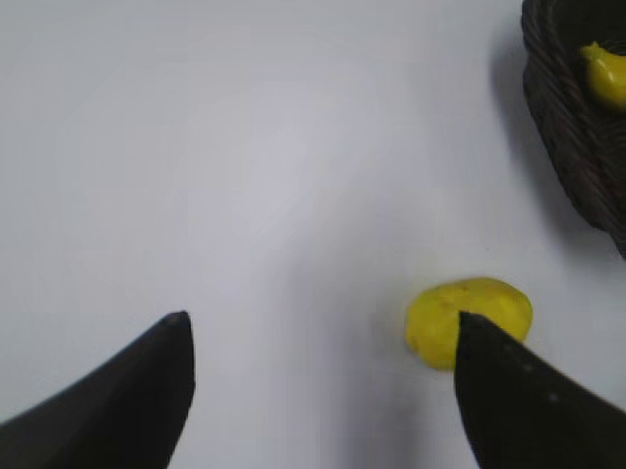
Question: Is the point at [102, 219] in front of the lemon-like fruit at [472, 295], as seen from the camera?
a: Yes b: No
Answer: b

Question: I'm checking: the point at [28, 16] further than 30 inches from the camera?
a: Yes b: No
Answer: b

Question: what depth is the point at [91, 218] at
a: 14.8 inches b: 3.7 inches c: 7.3 inches
Answer: a

Question: Can you tell me whether the point at [45, 367] or the point at [164, 399] is closer to the camera?
a: the point at [164, 399] b: the point at [45, 367]
Answer: a

Question: What depth does the camera see the point at [247, 262] at?
a: 7.9 inches b: 14.4 inches
Answer: b

Question: distance camera the point at [146, 184]
a: 7.4 inches b: 14.7 inches c: 58.2 inches d: 29.3 inches
Answer: b

